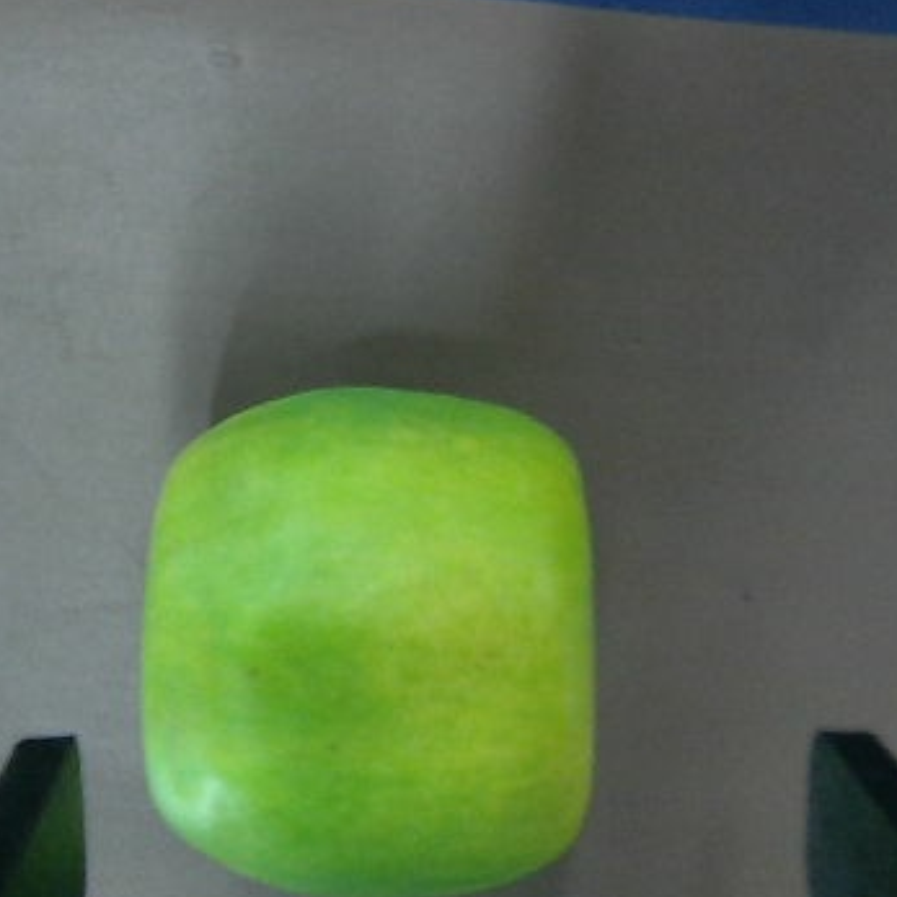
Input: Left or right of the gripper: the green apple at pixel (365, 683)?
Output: left
